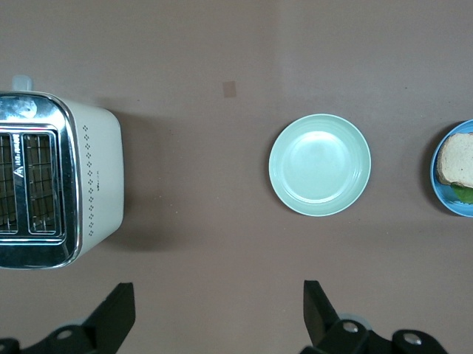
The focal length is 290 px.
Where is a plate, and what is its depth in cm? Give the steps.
Location: (319, 158)
Opposite edges: (320, 113), (320, 216)
Span in pixels = 216 - 113 = 103 px
Physical span ~ 20.1 cm
Depth = focal length * physical span / span in pixels = 290 * 20.1 / 103 = 56.6 cm
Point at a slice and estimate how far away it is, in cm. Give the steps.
Location: (455, 154)
Opposite edges: (454, 134), (454, 184)
Span in pixels = 184 - 134 = 50 px
Physical span ~ 9.7 cm
Depth = focal length * physical span / span in pixels = 290 * 9.7 / 50 = 56.3 cm
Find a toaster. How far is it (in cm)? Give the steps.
Location: (61, 155)
Opposite edges: (62, 99), (62, 266)
Span in pixels = 266 - 99 = 167 px
Physical span ~ 23.3 cm
Depth = focal length * physical span / span in pixels = 290 * 23.3 / 167 = 40.5 cm
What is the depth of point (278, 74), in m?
0.55
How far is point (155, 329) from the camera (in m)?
0.61
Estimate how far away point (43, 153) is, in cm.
40.8
